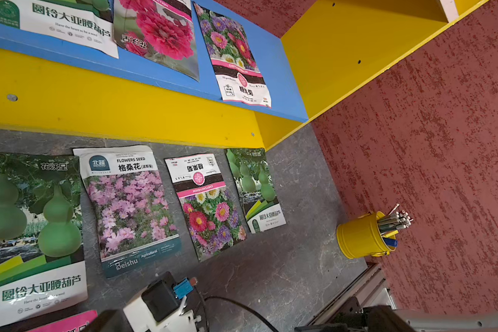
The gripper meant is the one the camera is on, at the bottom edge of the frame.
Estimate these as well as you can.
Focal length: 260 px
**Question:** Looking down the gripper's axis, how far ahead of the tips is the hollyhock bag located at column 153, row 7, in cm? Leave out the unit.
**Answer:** 33.7

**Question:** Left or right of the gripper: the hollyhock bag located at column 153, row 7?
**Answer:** left

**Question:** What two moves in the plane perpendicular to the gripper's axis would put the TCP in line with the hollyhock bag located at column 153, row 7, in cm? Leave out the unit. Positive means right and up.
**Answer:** -12.2, 12.1

